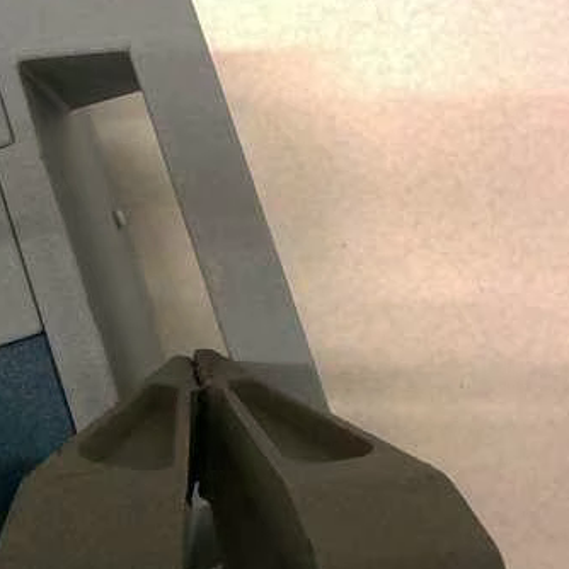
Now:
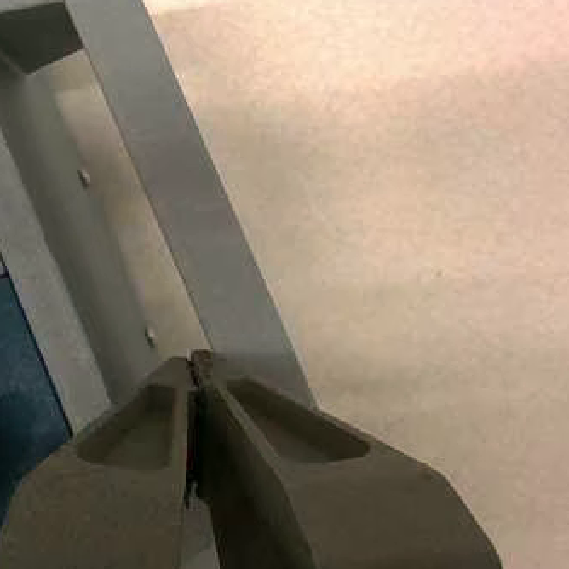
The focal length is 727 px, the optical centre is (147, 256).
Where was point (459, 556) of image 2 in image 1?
on the gripper
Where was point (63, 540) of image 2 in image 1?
on the gripper
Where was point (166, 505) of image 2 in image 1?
on the gripper
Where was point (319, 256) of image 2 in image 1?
[513, 369]
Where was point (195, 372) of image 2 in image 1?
on the gripper
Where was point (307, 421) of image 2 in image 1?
on the gripper
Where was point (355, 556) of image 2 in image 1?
on the gripper
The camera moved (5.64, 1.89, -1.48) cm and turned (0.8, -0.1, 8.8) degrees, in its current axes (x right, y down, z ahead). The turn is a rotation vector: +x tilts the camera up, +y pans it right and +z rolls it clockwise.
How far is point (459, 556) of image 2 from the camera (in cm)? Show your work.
In image 1: it moves with the camera, so can't triangulate
Depth by eye ~ 7.1 cm
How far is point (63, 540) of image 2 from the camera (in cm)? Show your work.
In image 1: it moves with the camera, so can't triangulate
Depth by eye ~ 7.2 cm
